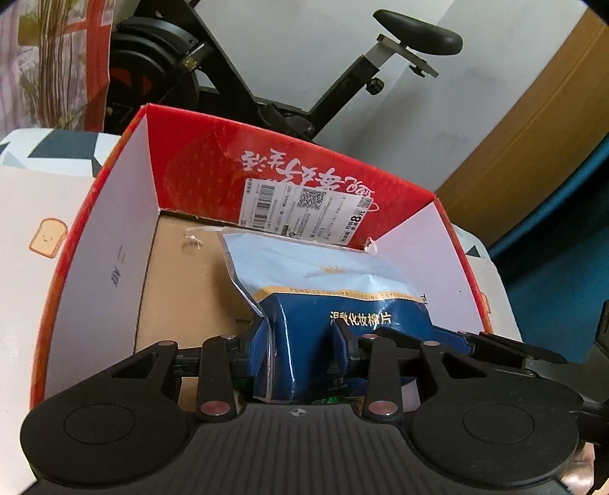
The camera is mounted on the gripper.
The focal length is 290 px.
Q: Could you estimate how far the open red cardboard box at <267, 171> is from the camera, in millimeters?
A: 239
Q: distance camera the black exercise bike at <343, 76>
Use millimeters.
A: 655
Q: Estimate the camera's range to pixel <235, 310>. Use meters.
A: 0.244
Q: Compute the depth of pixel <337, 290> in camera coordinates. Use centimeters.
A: 17.2
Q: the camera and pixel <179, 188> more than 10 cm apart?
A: yes
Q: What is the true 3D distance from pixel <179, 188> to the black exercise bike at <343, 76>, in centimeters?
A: 63.5
